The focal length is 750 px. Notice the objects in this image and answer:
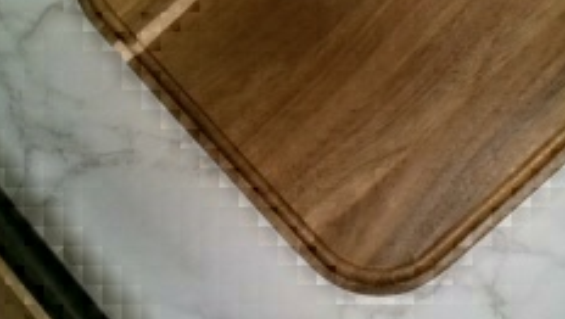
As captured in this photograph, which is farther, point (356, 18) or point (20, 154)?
point (20, 154)

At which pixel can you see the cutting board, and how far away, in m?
(442,62), 0.437 m

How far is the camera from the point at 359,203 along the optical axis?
1.459ft

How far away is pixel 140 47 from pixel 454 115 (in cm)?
19.9

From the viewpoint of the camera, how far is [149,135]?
482mm

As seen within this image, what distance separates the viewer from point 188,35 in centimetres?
46.5

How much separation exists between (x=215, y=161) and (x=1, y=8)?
0.176 m

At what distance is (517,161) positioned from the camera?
429 millimetres

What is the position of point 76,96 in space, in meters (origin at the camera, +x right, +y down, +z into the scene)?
(-0.131, -0.041, 0.491)

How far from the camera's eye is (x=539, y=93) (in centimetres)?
42.8

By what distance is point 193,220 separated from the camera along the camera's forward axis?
1.566ft

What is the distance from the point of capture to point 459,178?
0.435 meters

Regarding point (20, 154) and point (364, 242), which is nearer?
point (364, 242)

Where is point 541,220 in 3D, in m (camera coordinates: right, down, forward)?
(0.154, 0.036, 0.442)

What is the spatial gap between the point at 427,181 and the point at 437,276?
5.5cm

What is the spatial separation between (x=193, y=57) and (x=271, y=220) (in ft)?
0.363

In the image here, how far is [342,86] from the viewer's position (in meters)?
0.447

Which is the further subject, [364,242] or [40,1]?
[40,1]
